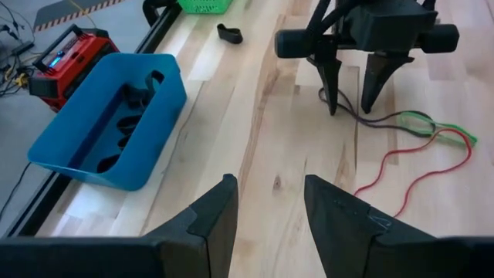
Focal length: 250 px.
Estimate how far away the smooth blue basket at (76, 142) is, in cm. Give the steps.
Real size ≈ 13.9 cm
Edge pixels: (73, 94), (166, 140)
Size in pixels = √((166 - 73)² + (140 - 94)²) = 104 px
Distance = focal length · real size / size in pixels = 250 · 13.9 / 104 = 33.4 cm
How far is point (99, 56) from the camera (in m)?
1.49
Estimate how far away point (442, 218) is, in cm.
23.6
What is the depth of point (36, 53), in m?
2.23
